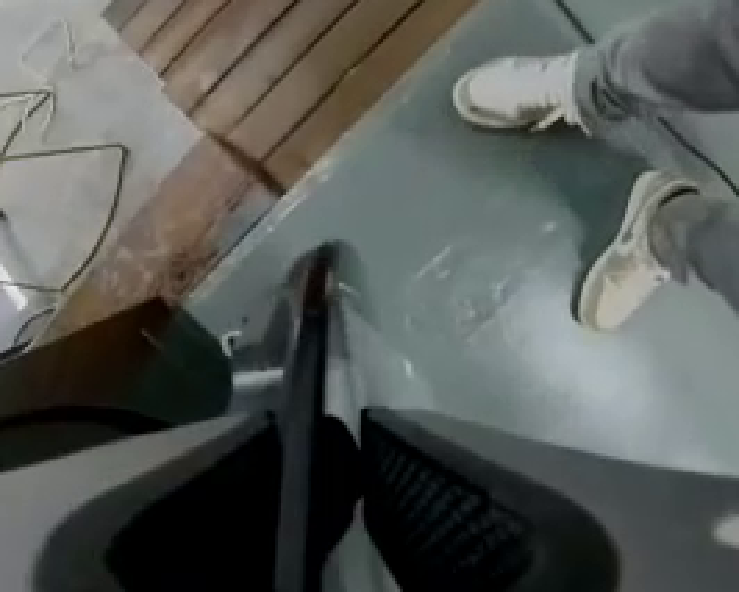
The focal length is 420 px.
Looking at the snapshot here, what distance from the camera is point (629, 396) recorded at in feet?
2.270

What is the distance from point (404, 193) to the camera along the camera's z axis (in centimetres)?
61.5

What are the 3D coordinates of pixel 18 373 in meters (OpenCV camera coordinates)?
(-0.330, 0.091, 0.323)

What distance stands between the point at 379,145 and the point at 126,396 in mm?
485

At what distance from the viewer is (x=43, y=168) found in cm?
87.7

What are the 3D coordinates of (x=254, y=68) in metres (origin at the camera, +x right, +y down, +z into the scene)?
(-0.202, -0.408, 0.656)

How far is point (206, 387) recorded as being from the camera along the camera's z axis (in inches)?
23.74

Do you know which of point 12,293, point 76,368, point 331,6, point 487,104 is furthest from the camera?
point 12,293

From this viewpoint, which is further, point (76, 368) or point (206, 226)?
point (206, 226)

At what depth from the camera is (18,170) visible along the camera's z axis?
877 mm

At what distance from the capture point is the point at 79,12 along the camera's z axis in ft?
2.538

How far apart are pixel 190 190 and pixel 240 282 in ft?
0.565

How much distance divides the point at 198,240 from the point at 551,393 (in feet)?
2.064

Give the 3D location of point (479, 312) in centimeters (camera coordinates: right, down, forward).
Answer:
(16.9, 2.8, 65.5)

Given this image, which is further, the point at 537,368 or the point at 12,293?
the point at 12,293

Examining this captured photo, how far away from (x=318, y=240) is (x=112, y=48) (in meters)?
0.790

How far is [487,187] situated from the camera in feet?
2.008

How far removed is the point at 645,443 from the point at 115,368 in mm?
861

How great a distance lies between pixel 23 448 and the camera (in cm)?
28.0

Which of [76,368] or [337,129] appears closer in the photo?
[76,368]

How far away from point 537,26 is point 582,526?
2.301 feet

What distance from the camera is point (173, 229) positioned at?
632 mm

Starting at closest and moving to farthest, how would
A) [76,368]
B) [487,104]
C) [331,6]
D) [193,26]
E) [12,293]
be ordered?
[76,368], [487,104], [331,6], [193,26], [12,293]
